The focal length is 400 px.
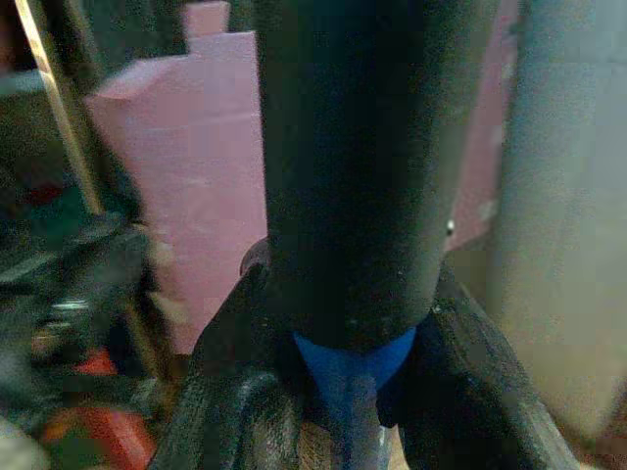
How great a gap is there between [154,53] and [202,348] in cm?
34.5

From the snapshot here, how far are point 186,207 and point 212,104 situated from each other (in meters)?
0.10

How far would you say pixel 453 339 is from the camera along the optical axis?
62 mm

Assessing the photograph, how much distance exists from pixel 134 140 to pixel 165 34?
0.10m

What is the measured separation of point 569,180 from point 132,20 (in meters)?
0.68

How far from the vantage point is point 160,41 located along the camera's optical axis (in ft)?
1.11

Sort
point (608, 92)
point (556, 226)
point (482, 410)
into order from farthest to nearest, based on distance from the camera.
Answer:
point (556, 226) > point (608, 92) > point (482, 410)

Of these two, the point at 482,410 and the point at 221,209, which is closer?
the point at 482,410

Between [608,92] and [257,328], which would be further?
[608,92]

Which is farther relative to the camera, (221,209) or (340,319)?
(221,209)

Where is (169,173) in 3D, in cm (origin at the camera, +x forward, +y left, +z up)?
(38.1, 14.0, 5.4)

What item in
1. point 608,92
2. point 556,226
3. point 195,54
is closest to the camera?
point 195,54

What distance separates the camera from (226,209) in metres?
0.41

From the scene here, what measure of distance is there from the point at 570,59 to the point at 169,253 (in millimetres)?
640

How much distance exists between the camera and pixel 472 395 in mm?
58

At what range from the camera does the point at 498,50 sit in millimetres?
502

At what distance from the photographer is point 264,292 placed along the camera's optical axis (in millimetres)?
70

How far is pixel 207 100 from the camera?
368mm

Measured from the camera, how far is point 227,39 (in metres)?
0.36

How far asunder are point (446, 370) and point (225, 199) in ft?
1.22

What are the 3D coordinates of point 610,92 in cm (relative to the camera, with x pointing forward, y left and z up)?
(57.7, -42.4, 19.9)

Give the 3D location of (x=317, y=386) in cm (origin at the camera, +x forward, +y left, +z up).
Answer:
(6.5, 0.0, -2.5)

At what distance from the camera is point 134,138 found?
359mm
